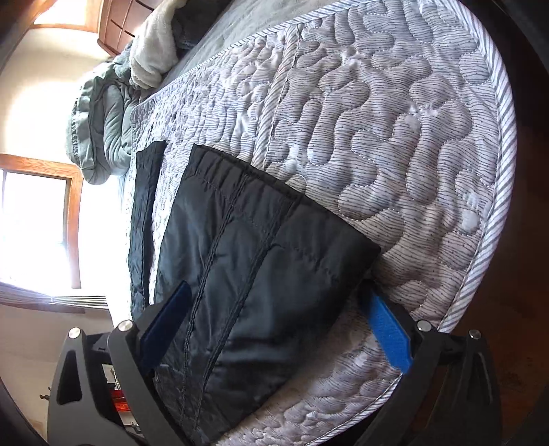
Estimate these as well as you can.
In camera coordinates, pixel (248, 202) has a depth of 12.8 centimeters.
Pixel (310, 286) lies at roughly 9.4 centimeters from the camera.
The real-world distance between pixel (289, 270) and pixel (248, 202) is approximately 5.0 centimeters.
Between pixel (116, 276) and pixel (323, 141), the distance is 123.4 centimeters.
Relative to the camera, pixel (289, 270) sits at a depth of 10.3 centimeters.
The actual distance between pixel (253, 323) and pixel (310, 286) is close to 4.6 centimeters.
From where the picture was taken, pixel (323, 141) is about 10.5 centimeters away.
Pixel (253, 323) lies at roughly 11.5 centimeters from the camera.
